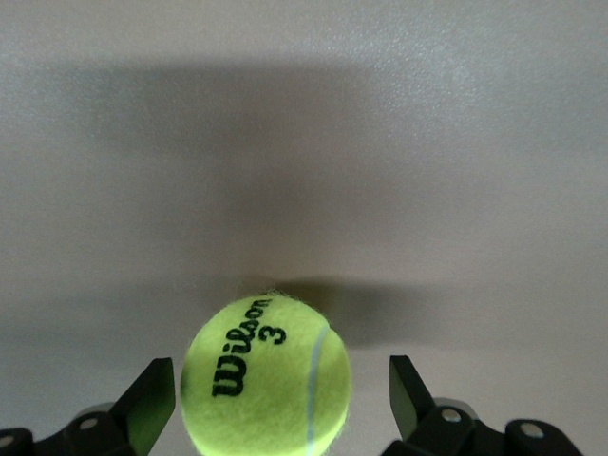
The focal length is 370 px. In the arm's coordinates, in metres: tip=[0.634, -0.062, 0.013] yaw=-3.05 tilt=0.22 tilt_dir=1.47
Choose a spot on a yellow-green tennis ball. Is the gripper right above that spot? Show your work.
Yellow-green tennis ball: pixel (267, 379)
Spot straight below the gripper: (281, 363)
Error right in the image ≈ -0.001 m
Error up in the image ≈ 0.022 m (as if seen from straight overhead; perspective puts the point's pixel below the landing spot)
Image right, in the arm's axes = (cos(yaw), sin(yaw)) = (cos(-3.05), sin(-3.05)) = (-0.996, -0.091)
Image up, in the arm's axes = (-sin(yaw), cos(yaw)) = (0.091, -0.996)
Move = error right × image right + error up × image up = -0.001 × (-0.996, -0.091) + 0.022 × (0.091, -0.996) = (0.003, -0.022) m
Target = tip + move = (0.634, -0.062) + (0.003, -0.022) = (0.637, -0.084) m
Length of the move = √(0.003² + (-0.022)²) = 0.022 m
Lined up (within 0.02 m)? 0.022 ≥ 0.02, so no
